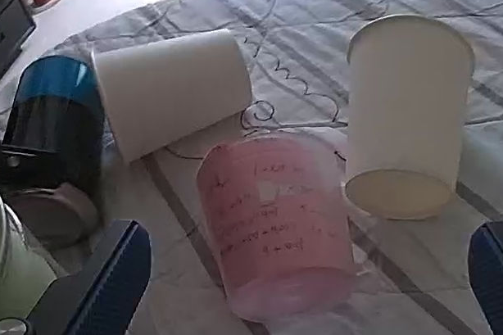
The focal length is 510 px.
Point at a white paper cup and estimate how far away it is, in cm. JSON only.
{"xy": [409, 64], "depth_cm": 25.4}
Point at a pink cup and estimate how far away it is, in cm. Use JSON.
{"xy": [273, 196], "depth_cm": 20.7}
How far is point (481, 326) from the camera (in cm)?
20.1
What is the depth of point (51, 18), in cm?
202.7
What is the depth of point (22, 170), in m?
0.209
